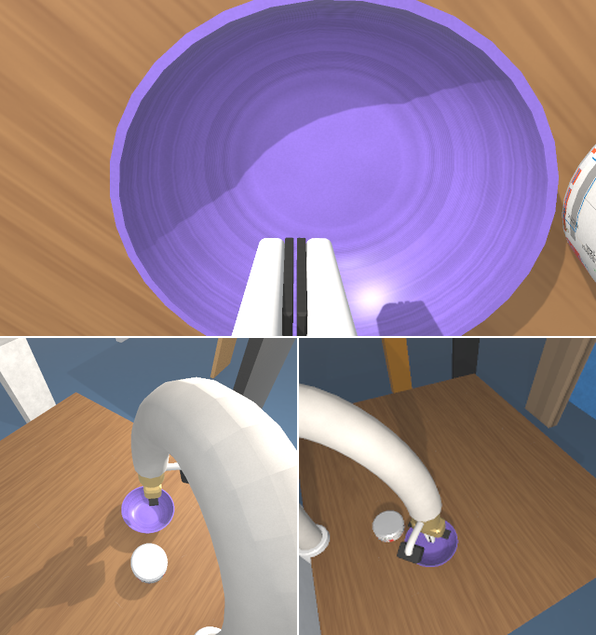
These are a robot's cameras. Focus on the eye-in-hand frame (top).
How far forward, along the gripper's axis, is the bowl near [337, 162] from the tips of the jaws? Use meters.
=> 0.070 meters
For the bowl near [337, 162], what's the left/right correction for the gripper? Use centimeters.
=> 1.6 centimeters right
